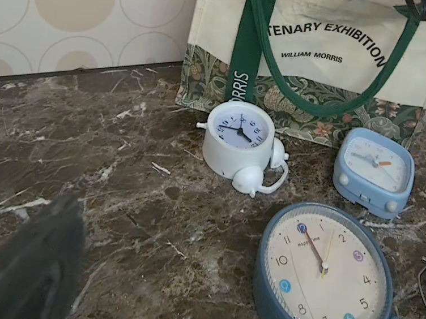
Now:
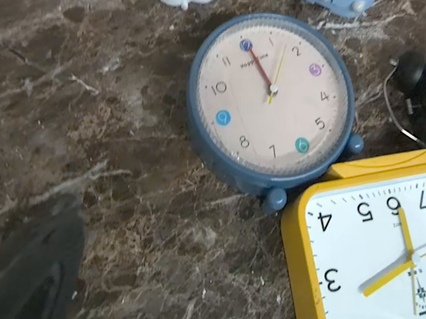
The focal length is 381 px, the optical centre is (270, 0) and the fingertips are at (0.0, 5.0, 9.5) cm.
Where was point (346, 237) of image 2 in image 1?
out of view
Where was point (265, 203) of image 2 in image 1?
out of view
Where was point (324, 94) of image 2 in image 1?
[366, 278]
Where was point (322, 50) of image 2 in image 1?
[363, 239]
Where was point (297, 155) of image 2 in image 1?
out of view
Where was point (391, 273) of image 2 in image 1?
out of view
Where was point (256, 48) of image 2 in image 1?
[310, 231]
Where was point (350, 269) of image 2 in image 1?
out of view
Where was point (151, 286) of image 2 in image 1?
out of view
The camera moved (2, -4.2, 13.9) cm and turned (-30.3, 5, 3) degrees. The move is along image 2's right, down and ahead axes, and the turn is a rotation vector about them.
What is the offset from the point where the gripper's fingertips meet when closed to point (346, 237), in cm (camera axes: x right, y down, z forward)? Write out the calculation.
Same point in image 1: out of view, so can't triangulate
Depth by eye ≈ 23.8 cm
Right of the camera ≈ 4.8 cm
Down from the camera ≈ 13.9 cm
From the fingertips = (right, down, depth) - fingertips = (4.8, 13.9, 23.8) - (0.0, 5.0, 9.5) = (4.8, 8.9, 14.3) cm
Is that point where the fingertips would close? no
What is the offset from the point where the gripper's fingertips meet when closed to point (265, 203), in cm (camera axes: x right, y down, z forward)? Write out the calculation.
Same point in image 1: out of view, so can't triangulate
Depth by eye ≈ 24.3 cm
Right of the camera ≈ -0.3 cm
Down from the camera ≈ 12.1 cm
From the fingertips = (right, down, depth) - fingertips = (-0.3, 12.1, 24.3) - (0.0, 5.0, 9.5) = (-0.3, 7.1, 14.8) cm
Is that point where the fingertips would close? no
